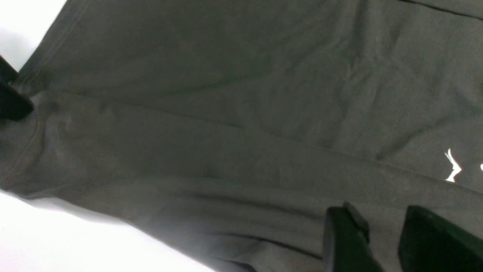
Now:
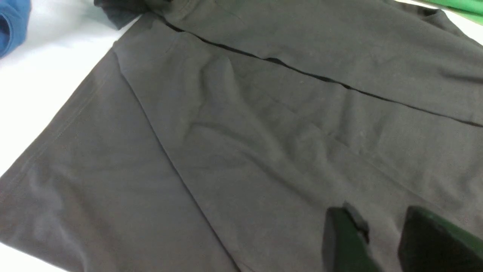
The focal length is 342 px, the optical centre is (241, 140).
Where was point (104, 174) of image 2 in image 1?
[103, 93]
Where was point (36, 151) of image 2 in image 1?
[29, 72]
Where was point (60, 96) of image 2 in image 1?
[47, 12]
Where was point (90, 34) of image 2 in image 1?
out of view
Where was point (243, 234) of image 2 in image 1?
[251, 148]
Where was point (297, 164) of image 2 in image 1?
[306, 75]
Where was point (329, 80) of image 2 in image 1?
out of view
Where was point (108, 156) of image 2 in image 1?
[105, 74]
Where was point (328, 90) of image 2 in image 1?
out of view
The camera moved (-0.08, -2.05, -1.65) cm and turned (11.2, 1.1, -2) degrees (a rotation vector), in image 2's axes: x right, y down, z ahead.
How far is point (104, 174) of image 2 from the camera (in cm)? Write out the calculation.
In image 1: (103, 93)
Lens distortion: small
With the camera's turn undone = (103, 93) rotated by (-11.2, -1.1, 2) degrees = (97, 155)
Shift in y = 155 − 174 = -19 px
Pixels from centre = 155 − 140 = 15 px
Depth = (focal length × move down − pixels from centre × move ahead) / shift = (342 × (-2.05) − 15 × (-1.65)) / (-19) = (-701.1 − (-24.75)) / (-19) = -676.35 / (-19) = 35.6 cm
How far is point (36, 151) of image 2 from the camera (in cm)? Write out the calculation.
In image 1: (29, 72)
Lens distortion: small
With the camera's turn undone = (29, 72) rotated by (-11.2, -1.1, 2) degrees = (26, 132)
Shift in y = 132 − 151 = -19 px
Pixels from centre = 132 − 140 = -8 px
Depth = (focal length × move down − pixels from centre × move ahead) / shift = (342 × (-2.05) − (-8) × (-1.65)) / (-19) = (-701.1 − 13.2) / (-19) = -714.3 / (-19) = 37.6 cm
